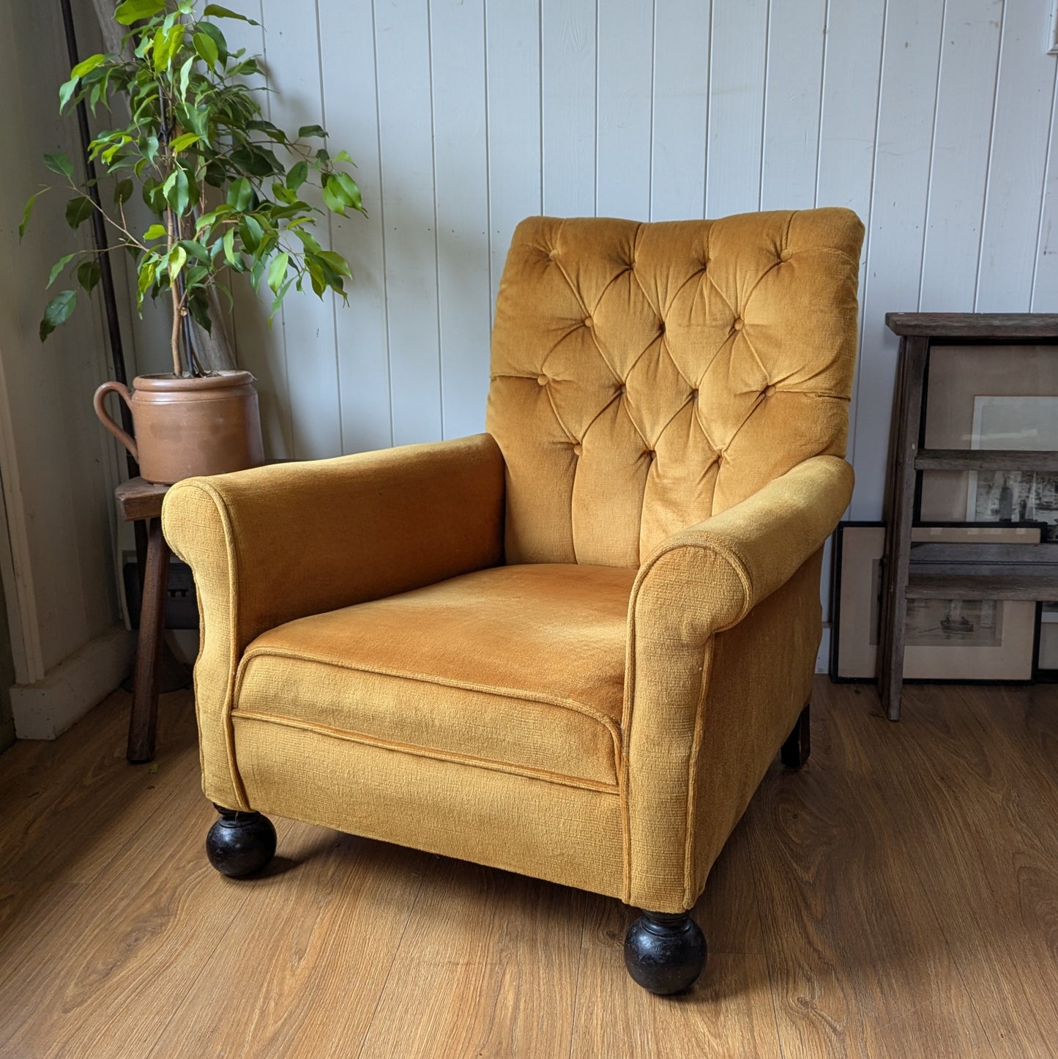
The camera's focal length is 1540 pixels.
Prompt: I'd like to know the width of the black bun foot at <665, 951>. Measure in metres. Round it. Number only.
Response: 0.10

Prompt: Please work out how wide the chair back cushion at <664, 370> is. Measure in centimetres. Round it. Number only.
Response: 50

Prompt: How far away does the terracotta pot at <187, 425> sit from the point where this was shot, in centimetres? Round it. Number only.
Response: 232

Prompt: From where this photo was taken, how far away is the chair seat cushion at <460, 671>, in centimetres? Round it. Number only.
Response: 180

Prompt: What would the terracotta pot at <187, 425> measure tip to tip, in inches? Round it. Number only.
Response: 10

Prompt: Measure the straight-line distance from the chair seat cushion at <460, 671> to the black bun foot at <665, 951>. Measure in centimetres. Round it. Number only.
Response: 40

